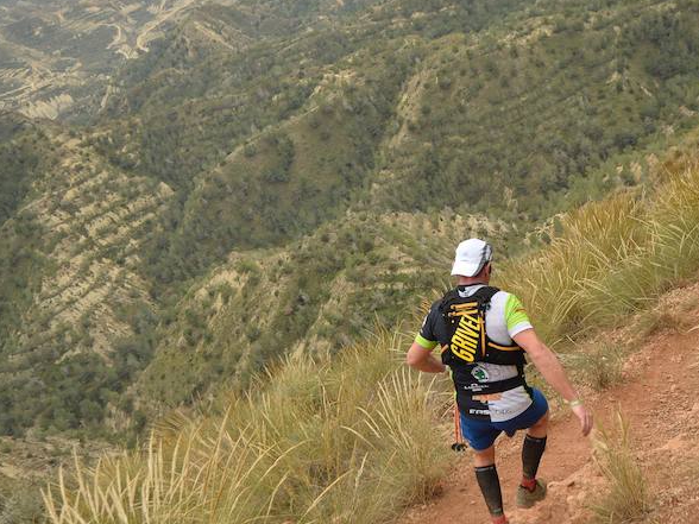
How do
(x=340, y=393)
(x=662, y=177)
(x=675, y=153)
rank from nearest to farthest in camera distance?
(x=340, y=393), (x=662, y=177), (x=675, y=153)

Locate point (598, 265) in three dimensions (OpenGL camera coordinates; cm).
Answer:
(270, -4, -690)

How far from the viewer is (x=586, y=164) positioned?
77563mm

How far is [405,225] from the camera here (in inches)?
2481

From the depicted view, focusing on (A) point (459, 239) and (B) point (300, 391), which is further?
(A) point (459, 239)

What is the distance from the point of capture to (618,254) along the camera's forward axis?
21.4 ft

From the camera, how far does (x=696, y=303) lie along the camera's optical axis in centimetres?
539

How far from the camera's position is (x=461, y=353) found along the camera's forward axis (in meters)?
3.44

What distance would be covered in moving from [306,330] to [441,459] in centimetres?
4072

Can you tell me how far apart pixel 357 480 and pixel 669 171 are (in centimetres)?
1040

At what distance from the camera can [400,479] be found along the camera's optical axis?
4629 mm

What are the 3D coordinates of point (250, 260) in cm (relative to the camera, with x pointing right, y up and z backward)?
(-920, 5, -6309)

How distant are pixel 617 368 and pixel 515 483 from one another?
1.34 meters

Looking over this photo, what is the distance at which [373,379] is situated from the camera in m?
6.83

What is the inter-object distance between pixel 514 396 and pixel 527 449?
481 millimetres

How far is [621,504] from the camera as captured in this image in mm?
3205

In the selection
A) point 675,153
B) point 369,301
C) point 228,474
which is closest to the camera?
point 228,474

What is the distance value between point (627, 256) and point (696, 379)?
225 centimetres

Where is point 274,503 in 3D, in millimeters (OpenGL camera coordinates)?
(-527, -1702, -4634)

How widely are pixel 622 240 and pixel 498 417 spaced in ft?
13.1

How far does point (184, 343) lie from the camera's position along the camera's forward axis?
62.6 metres

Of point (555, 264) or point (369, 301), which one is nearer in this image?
point (555, 264)

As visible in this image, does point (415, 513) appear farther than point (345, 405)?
No
